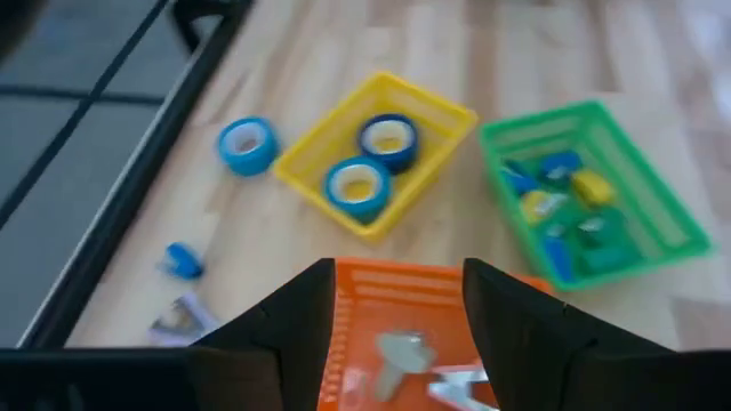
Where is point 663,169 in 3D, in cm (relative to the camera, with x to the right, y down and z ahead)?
(27.7, -3.7, 34.3)

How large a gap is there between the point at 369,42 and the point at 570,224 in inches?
13.11

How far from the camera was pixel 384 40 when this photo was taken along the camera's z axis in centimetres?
48.2

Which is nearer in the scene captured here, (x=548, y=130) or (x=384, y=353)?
(x=384, y=353)

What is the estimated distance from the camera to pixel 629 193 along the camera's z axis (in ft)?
0.98

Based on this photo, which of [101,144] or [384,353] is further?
[101,144]

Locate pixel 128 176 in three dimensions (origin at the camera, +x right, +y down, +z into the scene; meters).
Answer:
(-0.254, -0.035, 0.389)

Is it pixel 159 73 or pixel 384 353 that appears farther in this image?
pixel 159 73

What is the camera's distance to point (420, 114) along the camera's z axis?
0.36m

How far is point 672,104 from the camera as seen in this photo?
1.249ft

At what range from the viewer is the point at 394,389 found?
0.25 m

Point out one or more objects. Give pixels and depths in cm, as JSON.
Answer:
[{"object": "orange bin", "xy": [393, 299], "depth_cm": 29.8}]

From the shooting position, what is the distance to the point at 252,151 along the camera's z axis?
0.37 metres

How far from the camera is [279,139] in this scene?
1.354 ft

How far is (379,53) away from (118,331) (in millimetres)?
413

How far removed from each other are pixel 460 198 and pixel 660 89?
0.26 meters

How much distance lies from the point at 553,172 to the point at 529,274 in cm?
9.8

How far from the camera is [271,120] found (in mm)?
430
